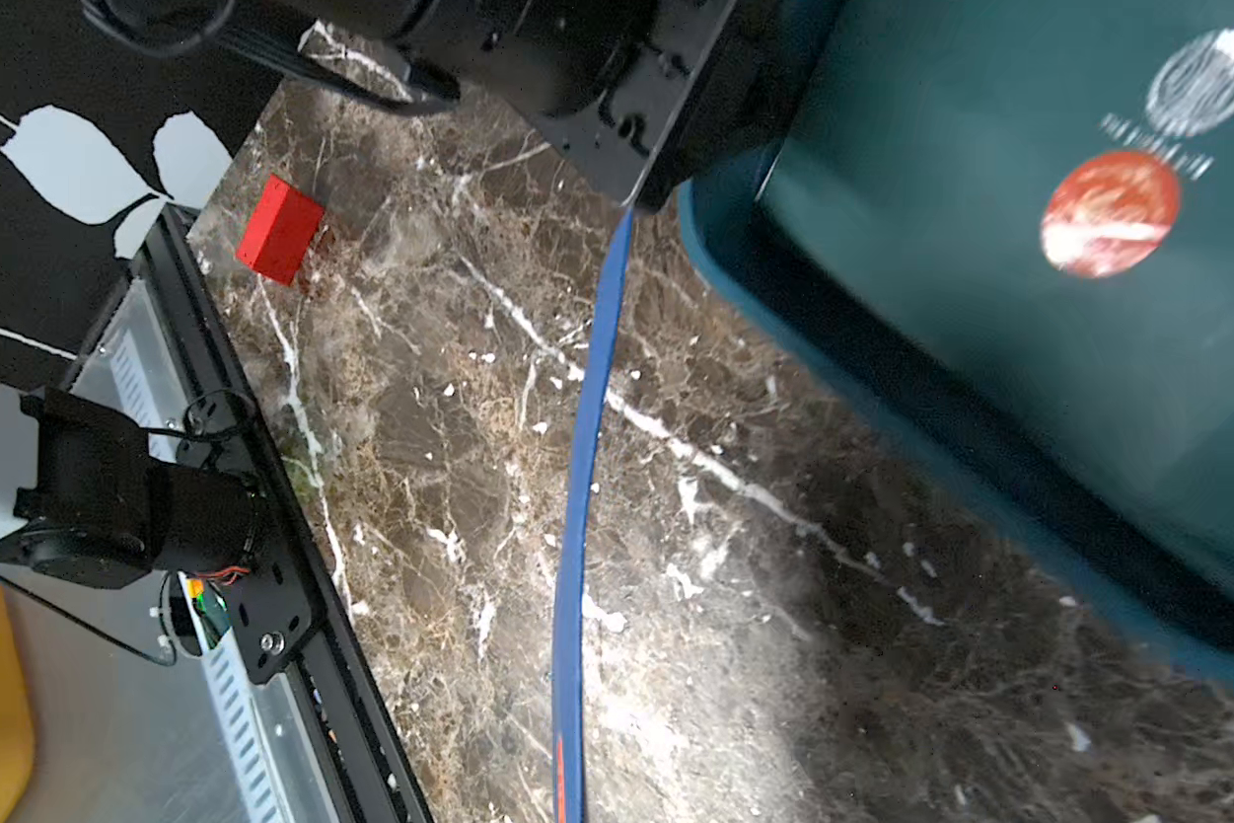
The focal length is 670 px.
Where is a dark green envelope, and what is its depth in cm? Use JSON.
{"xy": [1178, 301], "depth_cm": 17.7}
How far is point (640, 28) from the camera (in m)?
0.165
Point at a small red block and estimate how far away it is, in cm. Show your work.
Pixel: (279, 227)
Endpoints: (259, 274), (300, 191)
Span in pixels = √((300 − 259)² + (274 − 191)²) = 93 px
Real span ≈ 5.9 cm
Distance from the camera = focal length × real span / span in pixels = 670 × 5.9 / 93 = 42.5 cm
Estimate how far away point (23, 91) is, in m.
0.474
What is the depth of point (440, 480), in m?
0.370
